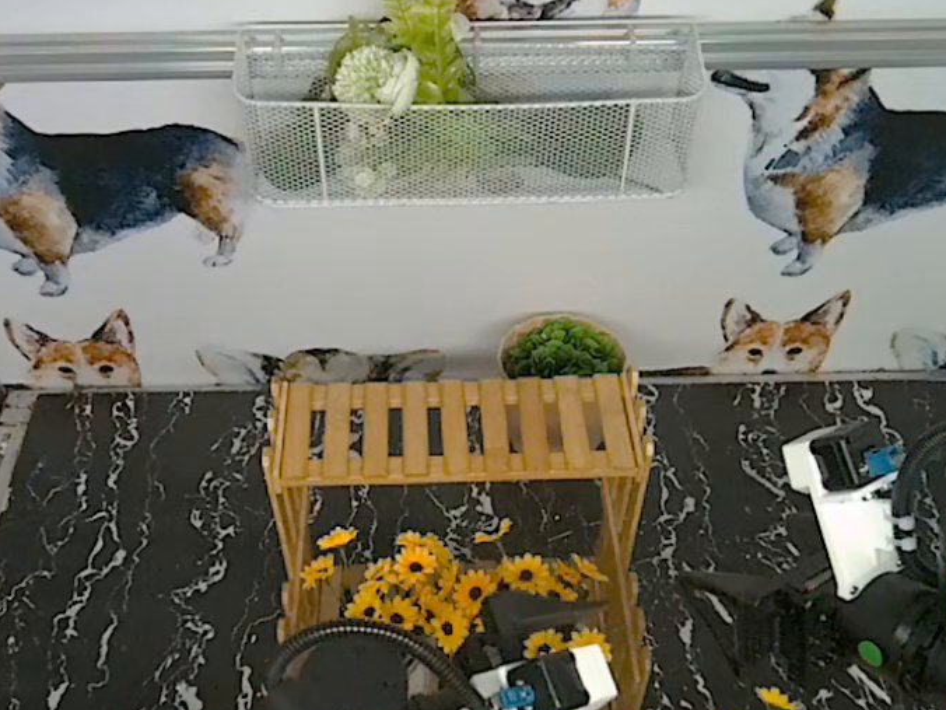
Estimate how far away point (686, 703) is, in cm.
97.8
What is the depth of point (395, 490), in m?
1.134
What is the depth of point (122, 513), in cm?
113.3
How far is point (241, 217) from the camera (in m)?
1.103
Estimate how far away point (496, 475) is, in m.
0.794
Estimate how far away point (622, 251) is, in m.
1.148
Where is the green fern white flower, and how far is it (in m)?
(402, 59), 0.828 m
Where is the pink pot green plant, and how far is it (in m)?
(546, 345), 1.112 m
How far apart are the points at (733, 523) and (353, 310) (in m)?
0.487
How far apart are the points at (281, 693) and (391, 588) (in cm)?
32.6
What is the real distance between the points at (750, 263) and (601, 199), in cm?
29.4
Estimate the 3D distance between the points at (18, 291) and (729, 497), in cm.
81.7
